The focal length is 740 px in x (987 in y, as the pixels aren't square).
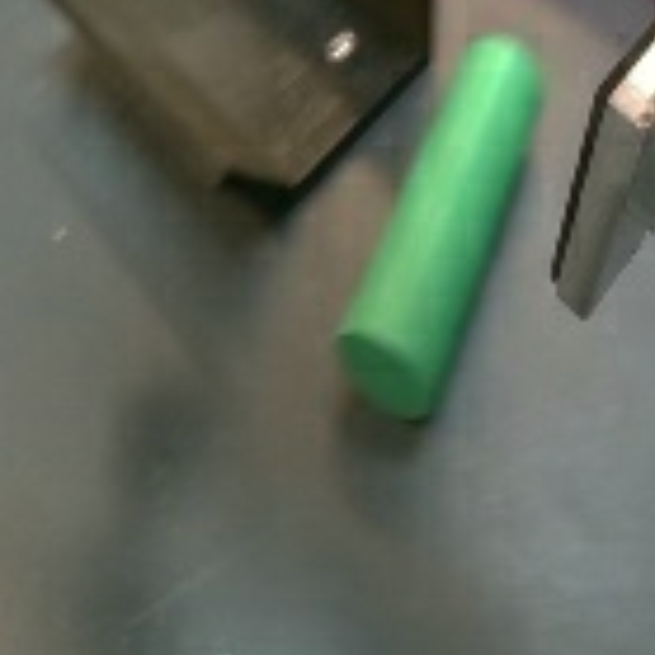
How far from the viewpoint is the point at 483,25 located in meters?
0.295

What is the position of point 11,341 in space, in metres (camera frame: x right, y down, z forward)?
(-0.105, 0.003, 0.254)

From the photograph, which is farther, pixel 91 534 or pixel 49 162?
pixel 49 162

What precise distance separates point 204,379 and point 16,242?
0.086 meters

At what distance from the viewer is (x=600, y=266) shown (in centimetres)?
11.7

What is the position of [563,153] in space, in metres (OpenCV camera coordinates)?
(0.088, -0.049, 0.266)

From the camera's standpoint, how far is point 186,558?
221 mm

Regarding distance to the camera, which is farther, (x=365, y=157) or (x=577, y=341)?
(x=365, y=157)

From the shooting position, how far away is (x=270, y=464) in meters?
0.229

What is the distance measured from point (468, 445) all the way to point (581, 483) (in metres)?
0.034

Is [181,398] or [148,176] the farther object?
[148,176]

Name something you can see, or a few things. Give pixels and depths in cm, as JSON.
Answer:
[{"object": "peg", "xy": [445, 223], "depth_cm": 22.0}]

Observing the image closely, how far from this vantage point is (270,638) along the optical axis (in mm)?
209

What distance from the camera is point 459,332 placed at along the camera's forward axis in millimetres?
222

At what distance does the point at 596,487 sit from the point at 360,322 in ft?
0.259

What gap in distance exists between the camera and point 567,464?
0.220 metres

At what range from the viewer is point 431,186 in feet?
0.741

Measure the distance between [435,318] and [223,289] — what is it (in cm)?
8.0
